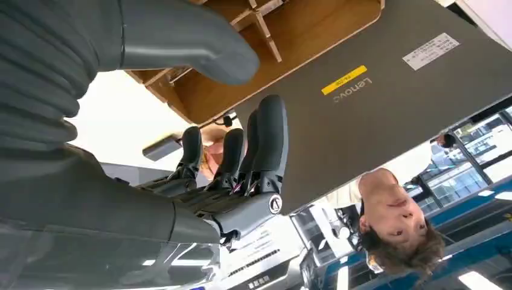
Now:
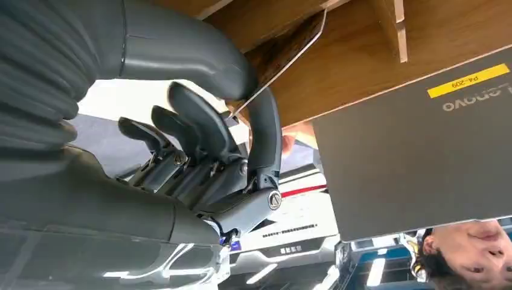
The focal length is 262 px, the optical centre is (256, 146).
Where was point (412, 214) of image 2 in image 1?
[328, 180]
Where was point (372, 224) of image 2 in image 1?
[302, 195]
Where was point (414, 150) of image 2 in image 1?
[321, 134]
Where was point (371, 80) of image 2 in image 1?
[265, 75]
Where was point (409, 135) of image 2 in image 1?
[315, 123]
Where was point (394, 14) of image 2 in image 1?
[264, 32]
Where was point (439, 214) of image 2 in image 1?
[345, 175]
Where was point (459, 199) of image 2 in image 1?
[355, 161]
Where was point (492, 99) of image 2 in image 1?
[361, 89]
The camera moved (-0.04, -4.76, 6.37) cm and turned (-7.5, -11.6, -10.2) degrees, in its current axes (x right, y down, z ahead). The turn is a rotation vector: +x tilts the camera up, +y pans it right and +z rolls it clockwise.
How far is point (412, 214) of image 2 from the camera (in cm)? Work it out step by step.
In image 1: (328, 180)
Lens distortion: small
Corrected for the turn = (328, 180) rotated by (7.5, 11.6, 10.2) degrees = (383, 165)
Parallax in y = 165 - 214 = -49 px
Pixels from centre = 165 - 146 = 19 px
Depth = (focal length · move down - pixels from centre · move ahead) / parallax = (262 · (-4.76) - 19 · 6.37) / (-49) = (-1247.12 - 121.03) / (-49) = -1368.15 / (-49) = 27.9 cm
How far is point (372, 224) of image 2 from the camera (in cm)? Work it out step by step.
In image 1: (302, 195)
Lens distortion: small
Corrected for the turn = (302, 195) rotated by (7.5, 11.6, 10.2) degrees = (351, 174)
Parallax in y = 174 - 224 = -50 px
Pixels from centre = 174 - 146 = 28 px
Depth = (focal length · move down - pixels from centre · move ahead) / parallax = (262 · (-4.76) - 28 · 6.37) / (-50) = (-1247.12 - 178.36) / (-50) = -1425.48 / (-50) = 28.5 cm
